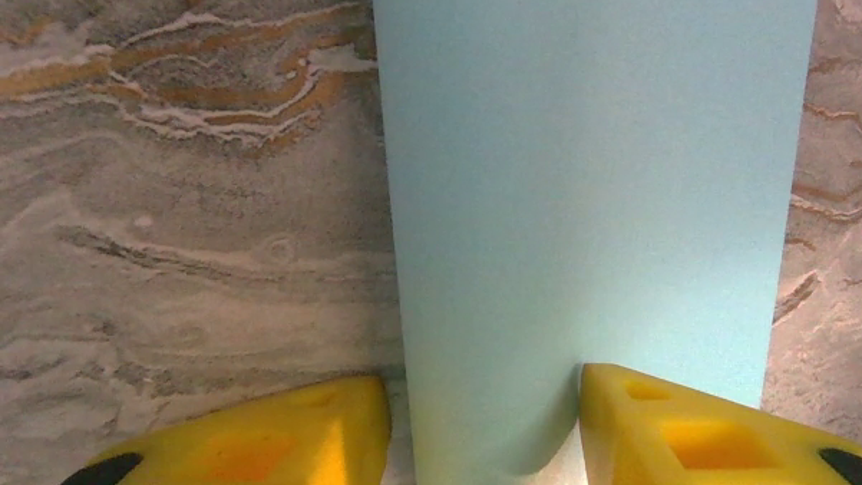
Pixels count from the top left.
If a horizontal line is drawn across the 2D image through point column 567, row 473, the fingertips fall above it.
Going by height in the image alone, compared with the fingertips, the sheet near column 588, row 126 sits higher.
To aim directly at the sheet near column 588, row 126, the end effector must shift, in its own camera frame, up.
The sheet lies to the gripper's right.
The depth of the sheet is 9.2 centimeters.
